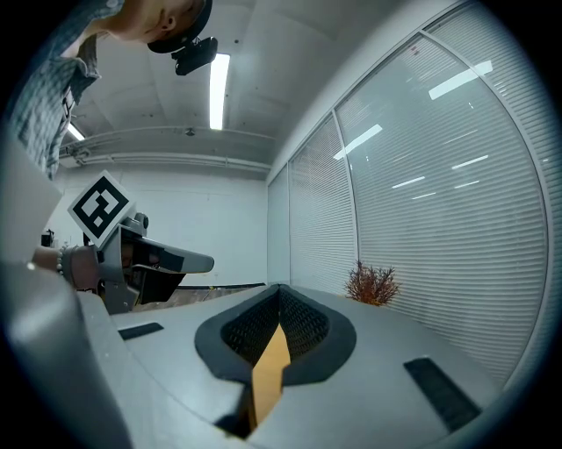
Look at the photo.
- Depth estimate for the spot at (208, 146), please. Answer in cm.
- 256.4 centimeters
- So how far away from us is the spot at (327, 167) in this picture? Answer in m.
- 1.158 meters
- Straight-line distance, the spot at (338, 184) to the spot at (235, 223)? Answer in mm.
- 2239 millimeters
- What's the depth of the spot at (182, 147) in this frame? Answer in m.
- 2.418 meters
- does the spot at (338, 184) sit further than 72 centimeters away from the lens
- Yes
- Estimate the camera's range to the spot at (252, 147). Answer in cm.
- 288.4 centimeters
